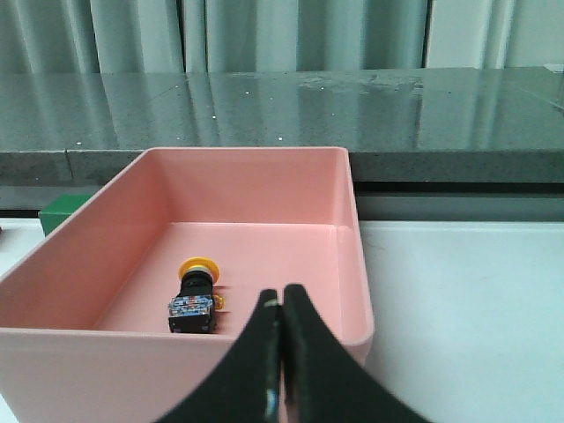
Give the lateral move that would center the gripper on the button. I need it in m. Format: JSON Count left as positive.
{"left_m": 0.075}
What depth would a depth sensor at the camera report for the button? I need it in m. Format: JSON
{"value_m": 0.376}
